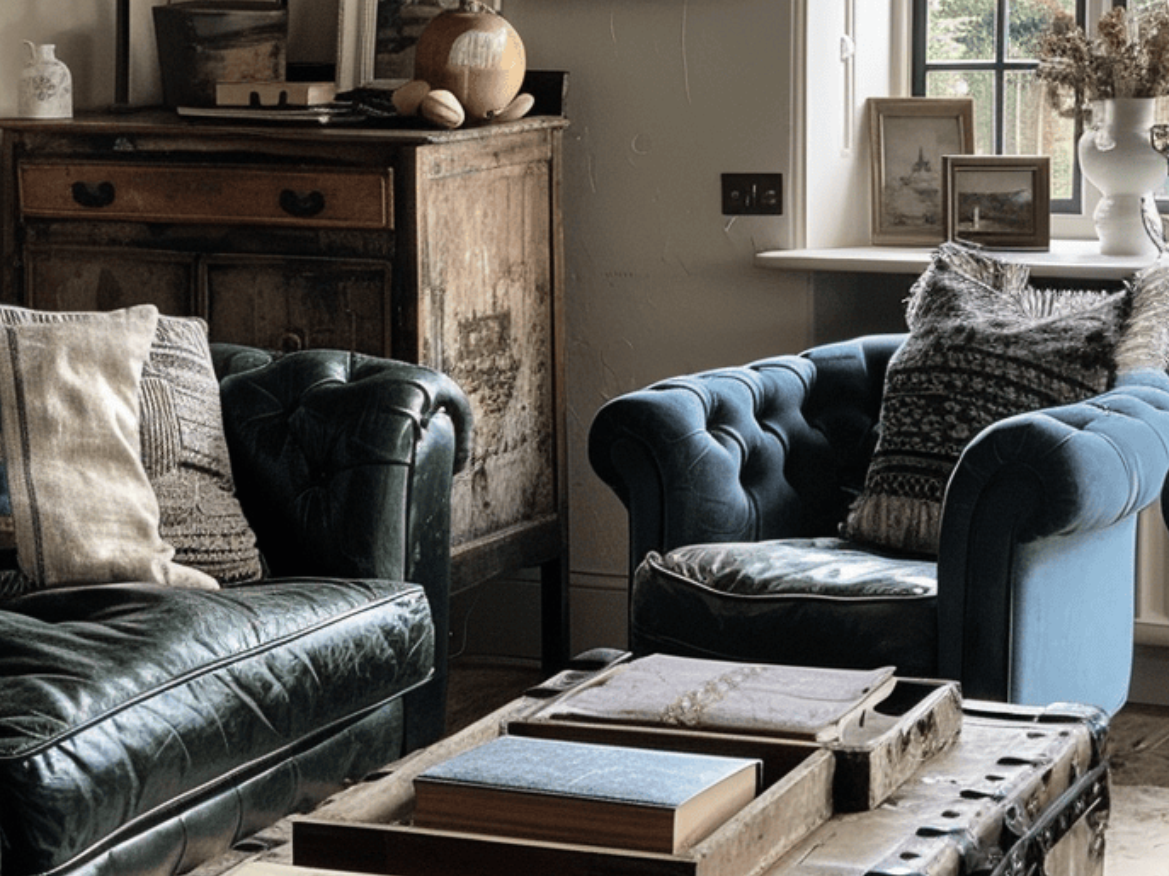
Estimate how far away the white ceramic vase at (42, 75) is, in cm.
436.3
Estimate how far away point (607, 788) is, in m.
1.870
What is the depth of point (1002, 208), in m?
4.496
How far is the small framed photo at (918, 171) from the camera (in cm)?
465.2
